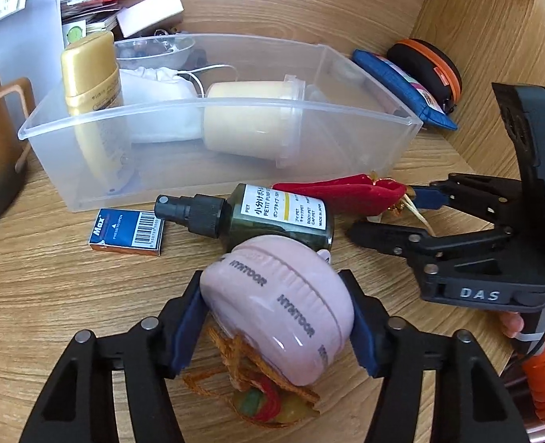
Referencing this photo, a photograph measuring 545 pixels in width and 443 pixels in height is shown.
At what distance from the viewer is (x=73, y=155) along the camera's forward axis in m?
0.10

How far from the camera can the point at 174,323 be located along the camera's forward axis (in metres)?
0.07

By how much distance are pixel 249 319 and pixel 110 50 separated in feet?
0.47

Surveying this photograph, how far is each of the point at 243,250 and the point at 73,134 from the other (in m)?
0.10

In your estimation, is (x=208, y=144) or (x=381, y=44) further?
(x=381, y=44)

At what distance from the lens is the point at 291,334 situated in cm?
6.6

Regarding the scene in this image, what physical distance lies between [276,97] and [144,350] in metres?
0.15

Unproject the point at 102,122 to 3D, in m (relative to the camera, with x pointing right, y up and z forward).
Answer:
(-0.080, 0.046, 0.088)

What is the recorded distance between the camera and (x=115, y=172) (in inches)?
4.70

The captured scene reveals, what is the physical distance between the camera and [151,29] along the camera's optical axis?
18.6 cm

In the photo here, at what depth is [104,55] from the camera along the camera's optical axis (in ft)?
0.26

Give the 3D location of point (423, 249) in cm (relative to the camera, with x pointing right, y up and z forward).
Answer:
(8.3, -1.6, 11.6)

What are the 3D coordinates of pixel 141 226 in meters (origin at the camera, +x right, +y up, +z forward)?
(-0.078, -0.003, 0.133)

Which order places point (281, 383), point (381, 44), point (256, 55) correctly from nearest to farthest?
point (281, 383) → point (256, 55) → point (381, 44)

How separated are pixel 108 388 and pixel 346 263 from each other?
149 millimetres

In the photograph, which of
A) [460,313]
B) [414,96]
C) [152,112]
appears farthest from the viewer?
[414,96]

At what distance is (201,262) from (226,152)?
0.07m

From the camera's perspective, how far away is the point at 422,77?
0.962 feet

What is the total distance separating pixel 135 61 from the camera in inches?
7.23

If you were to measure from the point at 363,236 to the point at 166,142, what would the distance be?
5.25 inches

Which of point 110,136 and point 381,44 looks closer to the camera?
point 110,136

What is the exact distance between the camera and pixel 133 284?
0.389 feet

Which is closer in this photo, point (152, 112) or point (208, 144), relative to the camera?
point (152, 112)
